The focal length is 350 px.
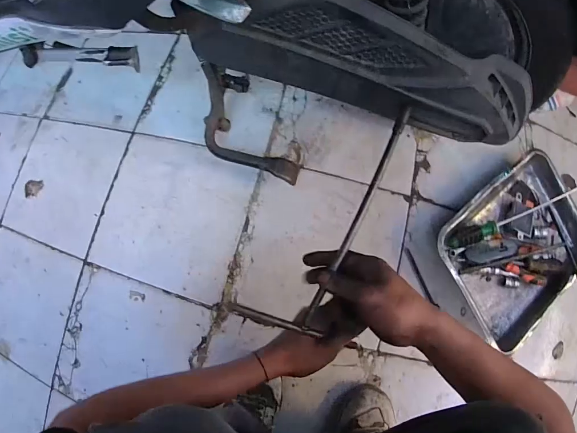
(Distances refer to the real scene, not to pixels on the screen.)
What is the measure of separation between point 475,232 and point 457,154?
7.24 inches

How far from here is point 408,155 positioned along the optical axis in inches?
26.91

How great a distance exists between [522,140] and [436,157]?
273 millimetres

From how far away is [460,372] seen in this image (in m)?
0.306

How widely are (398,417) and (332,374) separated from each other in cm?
15.6

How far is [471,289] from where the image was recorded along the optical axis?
0.620 meters

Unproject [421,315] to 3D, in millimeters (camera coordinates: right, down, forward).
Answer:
(134, 95, 320)

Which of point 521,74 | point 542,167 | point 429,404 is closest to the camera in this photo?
point 521,74

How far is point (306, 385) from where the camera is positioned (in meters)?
0.573

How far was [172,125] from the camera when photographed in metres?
0.704

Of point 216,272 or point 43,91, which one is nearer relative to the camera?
point 216,272

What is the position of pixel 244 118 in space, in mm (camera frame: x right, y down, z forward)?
(-87, -202, 705)

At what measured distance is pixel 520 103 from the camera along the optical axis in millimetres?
368

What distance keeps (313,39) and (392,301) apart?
0.279 meters

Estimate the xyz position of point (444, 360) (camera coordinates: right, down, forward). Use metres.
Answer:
(0.167, 0.146, 0.318)

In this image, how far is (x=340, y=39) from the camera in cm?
33.2

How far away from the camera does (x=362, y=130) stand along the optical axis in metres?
0.688

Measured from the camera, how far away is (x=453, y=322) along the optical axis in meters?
0.313

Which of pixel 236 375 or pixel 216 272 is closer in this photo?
pixel 236 375

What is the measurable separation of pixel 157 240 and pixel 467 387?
0.579m

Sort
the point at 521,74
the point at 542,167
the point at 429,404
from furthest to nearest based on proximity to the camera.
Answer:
1. the point at 542,167
2. the point at 429,404
3. the point at 521,74

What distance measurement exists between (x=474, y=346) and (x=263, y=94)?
2.032 ft

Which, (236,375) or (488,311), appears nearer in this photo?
(236,375)
